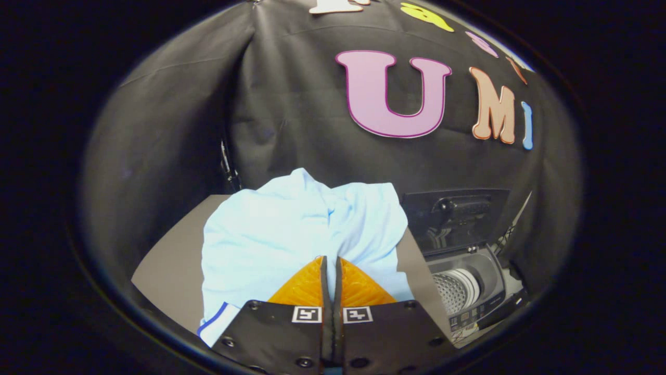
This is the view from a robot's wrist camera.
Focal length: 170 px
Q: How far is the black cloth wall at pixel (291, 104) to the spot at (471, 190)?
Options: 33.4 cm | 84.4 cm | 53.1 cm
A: 53.1 cm
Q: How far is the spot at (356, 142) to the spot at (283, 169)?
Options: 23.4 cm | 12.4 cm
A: 23.4 cm
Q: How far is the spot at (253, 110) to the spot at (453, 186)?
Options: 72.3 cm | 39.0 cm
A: 72.3 cm
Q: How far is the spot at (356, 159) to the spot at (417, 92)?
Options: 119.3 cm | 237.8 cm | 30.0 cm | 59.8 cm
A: 30.0 cm
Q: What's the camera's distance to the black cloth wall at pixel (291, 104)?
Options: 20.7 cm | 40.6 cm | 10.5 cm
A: 40.6 cm
